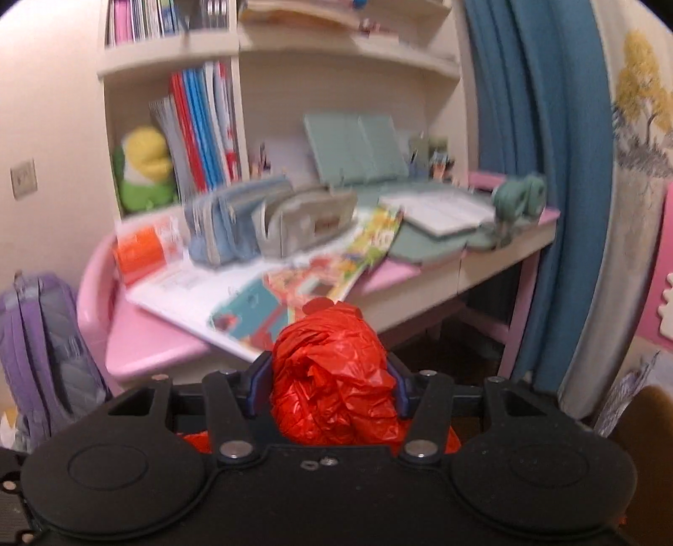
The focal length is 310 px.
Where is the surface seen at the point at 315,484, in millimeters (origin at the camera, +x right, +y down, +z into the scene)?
(-3, 35, 48)

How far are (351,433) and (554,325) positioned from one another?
1088 millimetres

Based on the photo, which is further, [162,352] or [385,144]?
[385,144]

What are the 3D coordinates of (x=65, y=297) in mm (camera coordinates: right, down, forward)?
(-639, 27, 552)

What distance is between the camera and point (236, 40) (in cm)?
48.0

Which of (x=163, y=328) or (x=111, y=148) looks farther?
(x=111, y=148)

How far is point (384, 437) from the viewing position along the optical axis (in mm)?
104

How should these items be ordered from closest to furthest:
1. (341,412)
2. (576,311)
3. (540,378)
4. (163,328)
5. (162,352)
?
(341,412) → (162,352) → (163,328) → (576,311) → (540,378)

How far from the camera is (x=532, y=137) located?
0.760 metres

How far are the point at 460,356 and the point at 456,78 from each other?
112.4 centimetres

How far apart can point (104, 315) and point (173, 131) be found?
1.287 ft

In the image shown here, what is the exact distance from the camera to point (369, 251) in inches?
17.49

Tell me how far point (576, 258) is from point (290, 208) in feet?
2.913

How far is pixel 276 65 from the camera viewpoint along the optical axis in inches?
26.83

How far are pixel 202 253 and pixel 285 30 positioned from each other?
55.4cm

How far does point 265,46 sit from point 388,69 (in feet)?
1.712

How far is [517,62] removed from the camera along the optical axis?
26.00 inches

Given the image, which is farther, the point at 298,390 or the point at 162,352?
the point at 162,352

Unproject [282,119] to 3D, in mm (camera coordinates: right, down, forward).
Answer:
(-131, -453, 760)

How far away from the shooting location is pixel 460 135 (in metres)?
0.948

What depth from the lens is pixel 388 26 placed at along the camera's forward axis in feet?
2.637

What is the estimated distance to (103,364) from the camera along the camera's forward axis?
307 mm

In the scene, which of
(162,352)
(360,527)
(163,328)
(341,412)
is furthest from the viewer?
(163,328)
